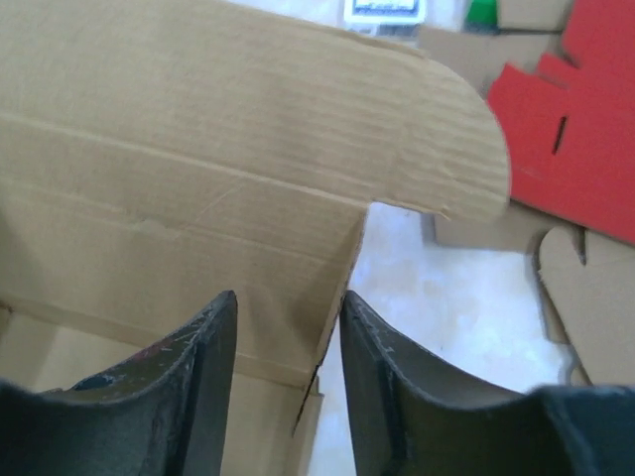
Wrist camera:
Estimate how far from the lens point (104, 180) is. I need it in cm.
I'd estimate 15.0 cm.
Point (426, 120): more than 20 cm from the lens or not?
no
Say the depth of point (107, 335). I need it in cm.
The camera is 22.8 cm from point (107, 335).
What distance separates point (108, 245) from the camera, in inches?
I'd say 6.6 in.
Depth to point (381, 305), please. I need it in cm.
It's 26.9 cm away.
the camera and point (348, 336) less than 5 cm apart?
no
